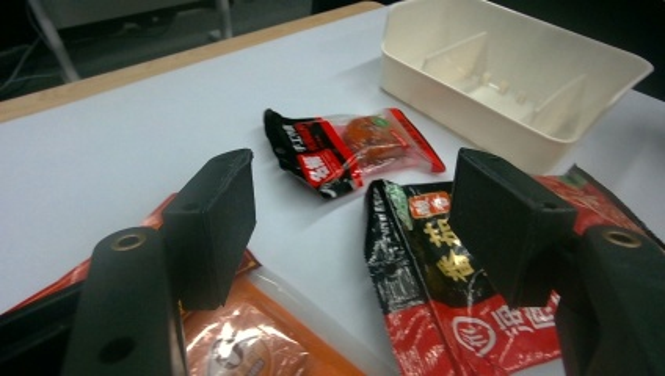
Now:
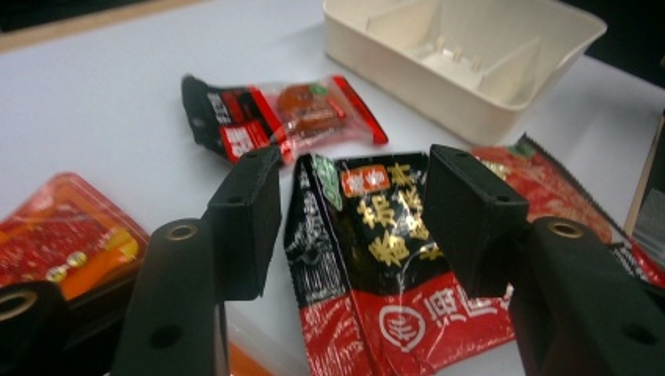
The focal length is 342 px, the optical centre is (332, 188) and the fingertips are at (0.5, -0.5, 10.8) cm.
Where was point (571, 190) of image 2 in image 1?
[624, 218]
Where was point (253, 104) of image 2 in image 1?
[323, 134]
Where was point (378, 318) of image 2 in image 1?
[452, 326]
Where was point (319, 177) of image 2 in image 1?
[392, 201]
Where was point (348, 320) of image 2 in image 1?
[429, 325]
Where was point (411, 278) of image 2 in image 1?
[478, 292]
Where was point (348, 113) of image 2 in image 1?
[409, 143]
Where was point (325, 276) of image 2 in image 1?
[405, 287]
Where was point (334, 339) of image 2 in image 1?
[418, 341]
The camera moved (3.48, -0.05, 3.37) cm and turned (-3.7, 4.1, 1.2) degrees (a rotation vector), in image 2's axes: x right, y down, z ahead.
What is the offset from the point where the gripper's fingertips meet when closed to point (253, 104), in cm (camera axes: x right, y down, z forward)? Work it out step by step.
Match in image 1: (323, 134)
Lens distortion: small
Corrected for the turn = (323, 134) rotated by (3.7, -4.1, -1.2) degrees = (297, 111)
Parallax in x = 297 - 253 = 44 px
Pixels from centre = 297 - 332 = -35 px
Depth = (focal length × move right - pixels from centre × move ahead) / parallax = (342 × 3.48 - (-35) × 3.37) / 44 = (1190.16 - (-117.95)) / 44 = 1308.11 / 44 = 29.7 cm
Right of the camera = (x - centre x) × depth / focal length = (253 - 332) × 29.7 / 342 = -6.9 cm
Down from the camera = (y - centre y) × depth / focal length = (104 - 188) × 29.7 / 342 = -7.3 cm
From the fingertips = (right, down, depth) - fingertips = (-6.9, -7.3, 29.7) - (0.5, -0.5, 10.8) = (-7.4, -6.8, 18.9) cm
Between the fingers? no
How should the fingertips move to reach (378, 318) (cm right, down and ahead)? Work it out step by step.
Match in image 1: (452, 326)
Lens distortion: small
Corrected for the turn = (452, 326) rotated by (3.7, -4.1, -1.2) degrees = (425, 296)
Parallax in x = 425 - 378 = 47 px
Pixels from centre = 425 - 332 = 93 px
Depth = (focal length × move right - pixels from centre × move ahead) / parallax = (342 × 3.48 - 93 × 3.37) / 47 = (1190.16 - 313.41) / 47 = 876.75 / 47 = 18.7 cm
Right of the camera = (x - centre x) × depth / focal length = (378 - 332) × 18.7 / 342 = 2.5 cm
Down from the camera = (y - centre y) × depth / focal length = (318 - 188) × 18.7 / 342 = 7.1 cm
From the fingertips = (right, down, depth) - fingertips = (2.5, 7.1, 18.7) - (0.5, -0.5, 10.8) = (2.0, 7.6, 7.9) cm
Between the fingers? no
